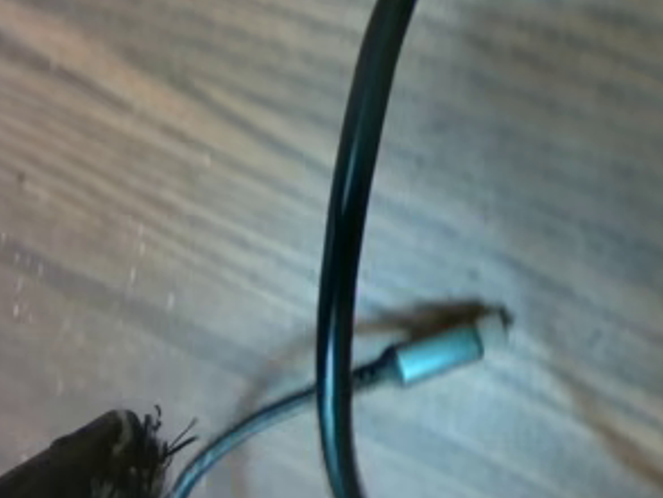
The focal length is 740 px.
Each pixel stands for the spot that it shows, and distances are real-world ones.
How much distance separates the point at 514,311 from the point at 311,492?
9.7cm

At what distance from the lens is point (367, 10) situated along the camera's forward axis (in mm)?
160

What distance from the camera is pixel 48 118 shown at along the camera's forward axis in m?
0.208

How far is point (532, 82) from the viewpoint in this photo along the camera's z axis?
0.153 m

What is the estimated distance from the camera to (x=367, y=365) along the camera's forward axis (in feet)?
0.667

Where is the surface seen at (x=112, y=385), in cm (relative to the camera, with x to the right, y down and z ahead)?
(-6.5, 4.2, 24.9)

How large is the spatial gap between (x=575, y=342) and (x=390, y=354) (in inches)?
1.90

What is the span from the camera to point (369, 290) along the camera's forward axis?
19.5cm

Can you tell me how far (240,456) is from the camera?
243 millimetres

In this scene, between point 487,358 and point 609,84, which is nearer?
point 609,84

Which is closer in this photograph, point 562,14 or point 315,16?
point 562,14

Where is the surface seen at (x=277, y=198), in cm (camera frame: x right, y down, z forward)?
(-1.3, -1.3, 19.3)

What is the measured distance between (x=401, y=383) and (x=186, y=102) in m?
0.091

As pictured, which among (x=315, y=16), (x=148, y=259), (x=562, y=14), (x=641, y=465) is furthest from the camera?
(x=148, y=259)

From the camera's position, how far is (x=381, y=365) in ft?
0.652

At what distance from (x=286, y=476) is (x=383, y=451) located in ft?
0.120

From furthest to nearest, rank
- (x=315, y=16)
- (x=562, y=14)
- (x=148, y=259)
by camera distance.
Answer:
(x=148, y=259), (x=315, y=16), (x=562, y=14)

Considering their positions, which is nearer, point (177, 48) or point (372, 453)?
point (177, 48)

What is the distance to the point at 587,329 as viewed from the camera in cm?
17.6

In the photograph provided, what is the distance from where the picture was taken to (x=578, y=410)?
18.8 centimetres

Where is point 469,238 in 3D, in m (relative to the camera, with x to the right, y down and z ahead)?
(0.034, -0.002, 0.177)

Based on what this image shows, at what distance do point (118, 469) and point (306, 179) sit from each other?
0.351 ft

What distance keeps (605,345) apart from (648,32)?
3.07 inches
